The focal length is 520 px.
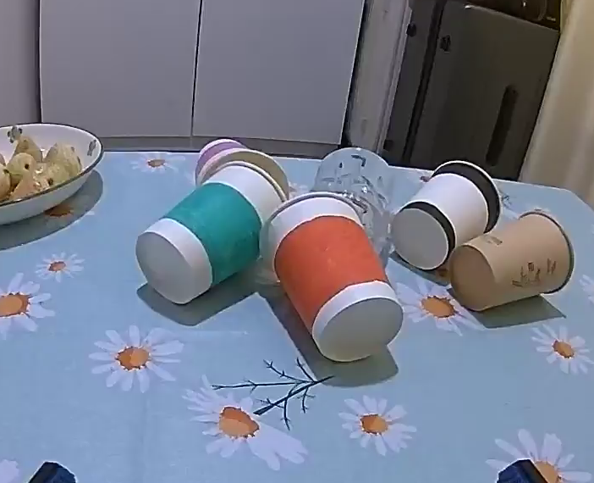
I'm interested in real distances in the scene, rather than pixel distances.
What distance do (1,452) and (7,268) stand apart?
0.563ft

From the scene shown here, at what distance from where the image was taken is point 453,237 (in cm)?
39.7

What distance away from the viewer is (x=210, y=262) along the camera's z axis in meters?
0.32

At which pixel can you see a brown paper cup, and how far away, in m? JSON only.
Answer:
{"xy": [516, 261], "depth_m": 0.360}

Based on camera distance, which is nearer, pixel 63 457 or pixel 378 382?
pixel 63 457

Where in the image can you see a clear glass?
[360, 185]

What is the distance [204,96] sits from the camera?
63.53 inches

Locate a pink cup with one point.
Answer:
(219, 149)

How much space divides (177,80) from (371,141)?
63.5 cm

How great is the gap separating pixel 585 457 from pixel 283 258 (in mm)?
227

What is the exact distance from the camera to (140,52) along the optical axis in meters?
1.50

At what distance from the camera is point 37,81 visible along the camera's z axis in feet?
4.96

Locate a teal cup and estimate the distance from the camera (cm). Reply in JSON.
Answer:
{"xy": [203, 244], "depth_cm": 31.8}

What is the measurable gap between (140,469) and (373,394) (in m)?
0.14

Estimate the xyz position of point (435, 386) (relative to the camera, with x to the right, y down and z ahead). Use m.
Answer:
(0.085, 0.087, 0.303)

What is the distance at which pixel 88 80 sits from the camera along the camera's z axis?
150.8cm

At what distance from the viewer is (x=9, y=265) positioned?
35.1 cm

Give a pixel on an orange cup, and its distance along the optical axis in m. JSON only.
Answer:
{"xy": [338, 286], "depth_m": 0.290}

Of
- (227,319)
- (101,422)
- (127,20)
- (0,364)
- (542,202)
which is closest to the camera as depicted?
(101,422)

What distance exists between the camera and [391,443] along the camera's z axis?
26.0 centimetres

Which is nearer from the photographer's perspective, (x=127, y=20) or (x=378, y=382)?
(x=378, y=382)

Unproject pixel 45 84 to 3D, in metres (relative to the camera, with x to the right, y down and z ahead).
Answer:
(-0.788, -0.526, 1.482)
